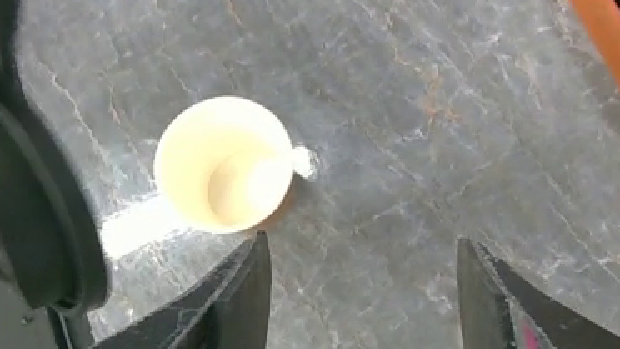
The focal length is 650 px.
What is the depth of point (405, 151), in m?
0.510
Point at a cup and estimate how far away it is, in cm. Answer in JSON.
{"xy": [229, 161], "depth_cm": 49.2}
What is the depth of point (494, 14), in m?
0.537
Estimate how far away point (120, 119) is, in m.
0.517
